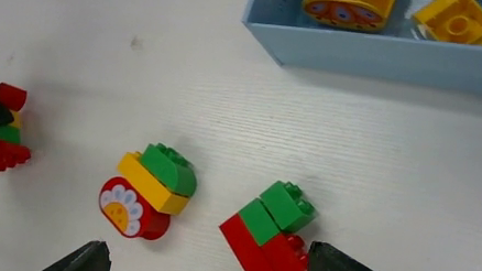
If the photo were rotated a quarter turn clockwise, would the green lego at (164, 163) end up nearer the bottom or top? Top.
The green lego at (164, 163) gets reached by a sideways scan starting at the image centre if the scan goes which way, right or left? Left.
Seen through the front of a slide of this image, which side holds the yellow brick at (164, 202), left or right? Left.
If the photo were flipped horizontally, which side would the yellow brick at (164, 202) be on, left or right? Right.
